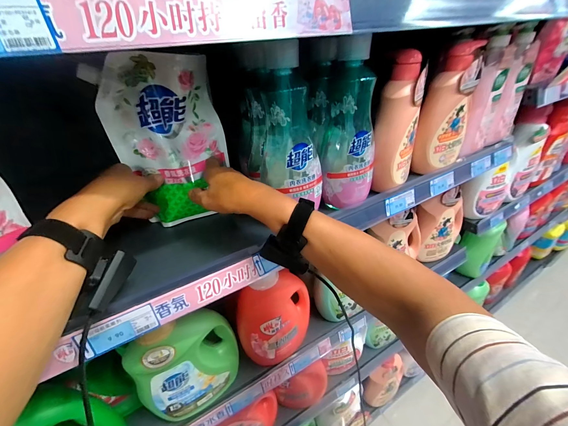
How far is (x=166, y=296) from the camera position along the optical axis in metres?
0.32

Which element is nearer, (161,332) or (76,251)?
(76,251)

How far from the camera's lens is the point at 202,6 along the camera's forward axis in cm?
20.4

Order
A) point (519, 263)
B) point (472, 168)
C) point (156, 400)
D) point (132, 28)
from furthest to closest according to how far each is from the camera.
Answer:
1. point (519, 263)
2. point (472, 168)
3. point (156, 400)
4. point (132, 28)

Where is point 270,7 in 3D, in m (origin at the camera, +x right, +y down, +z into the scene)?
(-0.012, -0.191, 0.228)

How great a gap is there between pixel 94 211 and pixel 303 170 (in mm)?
259

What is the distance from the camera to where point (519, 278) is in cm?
147.8

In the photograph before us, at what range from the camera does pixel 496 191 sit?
0.79 metres

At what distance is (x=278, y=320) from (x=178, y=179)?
1.092ft

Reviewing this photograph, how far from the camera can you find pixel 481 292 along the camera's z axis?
48.93 inches

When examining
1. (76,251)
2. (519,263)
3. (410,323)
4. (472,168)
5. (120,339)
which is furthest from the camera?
(519,263)

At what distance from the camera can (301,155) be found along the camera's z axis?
35.0 cm

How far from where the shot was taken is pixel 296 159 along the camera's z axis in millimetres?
351

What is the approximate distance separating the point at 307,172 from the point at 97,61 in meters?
0.32

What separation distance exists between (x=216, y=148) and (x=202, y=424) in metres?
0.56

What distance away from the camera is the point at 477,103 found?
517mm

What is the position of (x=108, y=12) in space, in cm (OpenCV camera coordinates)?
(-12.8, -14.6, 17.8)

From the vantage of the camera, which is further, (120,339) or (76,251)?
(120,339)

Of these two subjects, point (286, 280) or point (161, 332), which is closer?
point (161, 332)

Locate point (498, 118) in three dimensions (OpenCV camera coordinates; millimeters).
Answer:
(527, -233, 602)

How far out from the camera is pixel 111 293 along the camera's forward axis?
275 mm

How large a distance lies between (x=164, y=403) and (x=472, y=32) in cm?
93.3

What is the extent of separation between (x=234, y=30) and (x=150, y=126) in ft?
0.73
